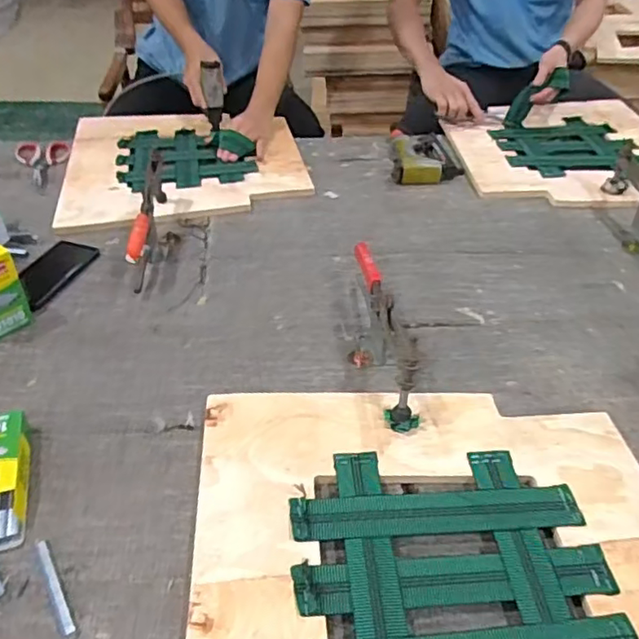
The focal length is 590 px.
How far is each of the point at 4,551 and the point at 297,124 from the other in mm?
1148

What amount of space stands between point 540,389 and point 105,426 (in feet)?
1.759

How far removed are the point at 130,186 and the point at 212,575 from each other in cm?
80.3

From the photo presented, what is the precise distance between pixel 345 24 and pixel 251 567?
1.877m

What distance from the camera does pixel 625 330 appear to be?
83.8 centimetres

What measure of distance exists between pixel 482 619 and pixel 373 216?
0.704 metres

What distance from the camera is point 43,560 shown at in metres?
0.559

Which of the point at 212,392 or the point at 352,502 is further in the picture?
the point at 212,392

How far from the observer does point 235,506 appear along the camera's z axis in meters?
0.596

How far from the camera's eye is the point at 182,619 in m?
0.516

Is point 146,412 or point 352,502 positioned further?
point 146,412

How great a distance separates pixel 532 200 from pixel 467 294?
1.127 feet

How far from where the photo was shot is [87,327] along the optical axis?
0.825 meters

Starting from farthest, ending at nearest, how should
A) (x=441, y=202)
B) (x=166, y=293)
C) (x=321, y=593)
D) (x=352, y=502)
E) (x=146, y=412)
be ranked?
1. (x=441, y=202)
2. (x=166, y=293)
3. (x=146, y=412)
4. (x=352, y=502)
5. (x=321, y=593)

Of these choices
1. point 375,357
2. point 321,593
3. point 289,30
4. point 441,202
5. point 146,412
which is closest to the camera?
point 321,593

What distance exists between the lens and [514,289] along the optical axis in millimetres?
903

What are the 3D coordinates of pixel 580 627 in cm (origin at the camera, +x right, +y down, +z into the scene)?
(22.5, 26.6, 50.5)

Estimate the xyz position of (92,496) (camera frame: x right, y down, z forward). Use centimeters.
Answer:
(-23.9, 18.7, 61.7)

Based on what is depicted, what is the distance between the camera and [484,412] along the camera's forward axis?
0.692m

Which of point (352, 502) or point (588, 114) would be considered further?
point (588, 114)

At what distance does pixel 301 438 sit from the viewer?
0.657m

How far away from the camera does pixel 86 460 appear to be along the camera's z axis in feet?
2.131

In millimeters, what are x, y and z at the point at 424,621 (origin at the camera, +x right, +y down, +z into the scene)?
(93, 267, 519)
